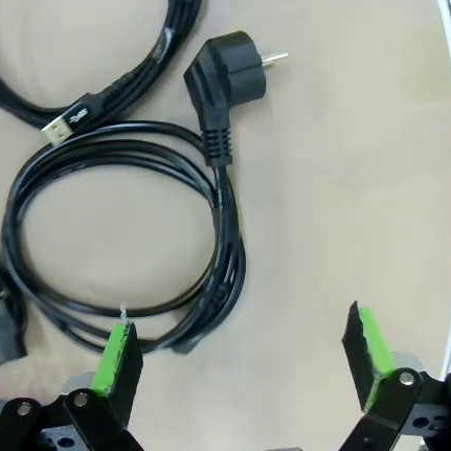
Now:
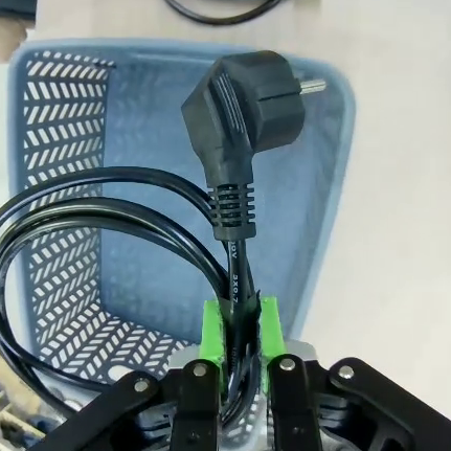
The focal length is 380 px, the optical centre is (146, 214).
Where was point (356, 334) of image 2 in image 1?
out of view
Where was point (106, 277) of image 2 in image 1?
out of view
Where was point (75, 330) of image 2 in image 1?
out of view
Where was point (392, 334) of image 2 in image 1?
out of view
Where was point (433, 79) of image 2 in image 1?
[184, 385]
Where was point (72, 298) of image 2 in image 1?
out of view
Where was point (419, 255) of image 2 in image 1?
out of view
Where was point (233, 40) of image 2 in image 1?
out of view
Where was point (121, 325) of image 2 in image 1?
out of view
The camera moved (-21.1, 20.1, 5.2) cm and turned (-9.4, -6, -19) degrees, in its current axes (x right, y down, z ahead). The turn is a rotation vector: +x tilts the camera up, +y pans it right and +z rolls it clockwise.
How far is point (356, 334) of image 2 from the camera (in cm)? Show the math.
Match in image 1: out of view, so can't triangulate
Estimated depth ≈ 32.2 cm
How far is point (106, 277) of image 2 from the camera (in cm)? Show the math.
Match in image 1: out of view, so can't triangulate
Estimated depth ≈ 42.3 cm
